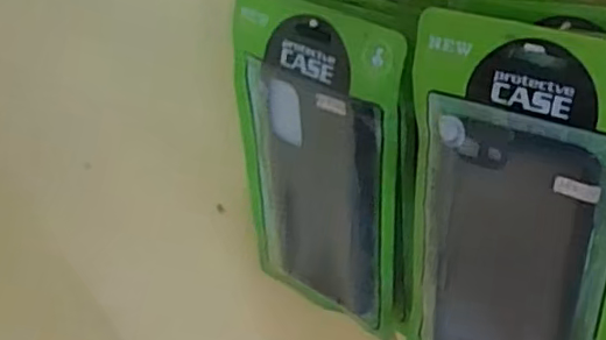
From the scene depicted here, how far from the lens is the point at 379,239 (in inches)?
14.97

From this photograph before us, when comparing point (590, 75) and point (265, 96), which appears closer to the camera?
point (590, 75)

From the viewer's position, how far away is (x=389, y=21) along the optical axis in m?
0.321

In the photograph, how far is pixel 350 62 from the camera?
1.062 ft

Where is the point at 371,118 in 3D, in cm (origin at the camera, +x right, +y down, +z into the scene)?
(3.5, -2.6, 33.2)

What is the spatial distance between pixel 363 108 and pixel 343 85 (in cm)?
1.5

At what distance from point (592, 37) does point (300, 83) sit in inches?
6.16

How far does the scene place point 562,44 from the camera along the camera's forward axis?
259mm

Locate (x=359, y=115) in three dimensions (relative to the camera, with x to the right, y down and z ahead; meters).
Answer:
(0.029, -0.027, 0.335)

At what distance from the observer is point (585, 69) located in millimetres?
256

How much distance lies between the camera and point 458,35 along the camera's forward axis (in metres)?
0.287

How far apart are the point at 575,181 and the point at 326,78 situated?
133 millimetres

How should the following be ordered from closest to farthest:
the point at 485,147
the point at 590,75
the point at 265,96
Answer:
the point at 590,75 → the point at 485,147 → the point at 265,96

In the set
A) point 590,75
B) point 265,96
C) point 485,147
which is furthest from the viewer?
point 265,96

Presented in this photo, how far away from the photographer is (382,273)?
39.2cm

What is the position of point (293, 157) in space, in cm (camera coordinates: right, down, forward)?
(-0.5, -0.7, 39.4)

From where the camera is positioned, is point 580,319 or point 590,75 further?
point 580,319

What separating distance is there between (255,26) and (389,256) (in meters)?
0.149

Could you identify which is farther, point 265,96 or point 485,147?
point 265,96

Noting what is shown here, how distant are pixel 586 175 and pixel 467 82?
66 mm

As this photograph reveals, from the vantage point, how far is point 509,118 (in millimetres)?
279

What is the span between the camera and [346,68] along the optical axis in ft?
1.077

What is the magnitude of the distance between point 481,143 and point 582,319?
10.4cm
